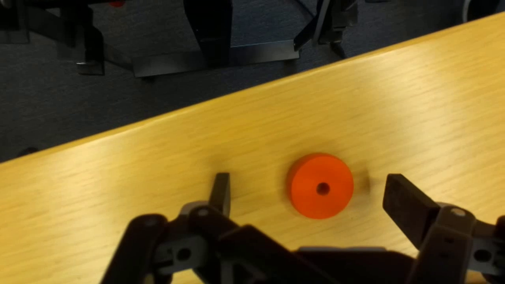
### open gripper how much for the orange disc @ 320,176?
about 3.6 cm

### In this picture, how far from the camera is the orange disc @ 320,176?
about 15.8 cm

